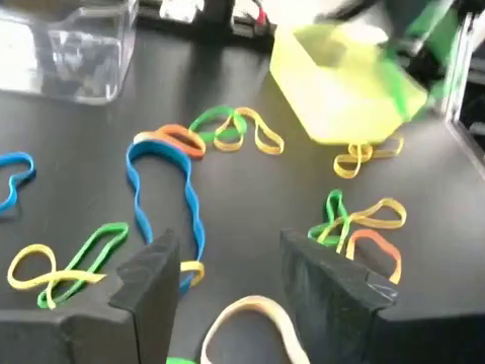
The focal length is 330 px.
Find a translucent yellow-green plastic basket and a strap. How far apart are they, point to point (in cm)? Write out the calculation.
Translucent yellow-green plastic basket: at (354, 81), depth ~ 46.7 cm
Strap: at (17, 157), depth ~ 29.0 cm
Gap across the image ~ 40.3 cm
Depth gap = 46.7 - 29.0 = 17.7 cm
Total distance = sqrt(gap across the image**2 + depth gap**2) = sqrt(40.3**2 + 17.7**2) = 44.0 cm
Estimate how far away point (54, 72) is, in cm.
33.7
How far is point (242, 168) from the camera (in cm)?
33.7
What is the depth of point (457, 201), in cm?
36.5
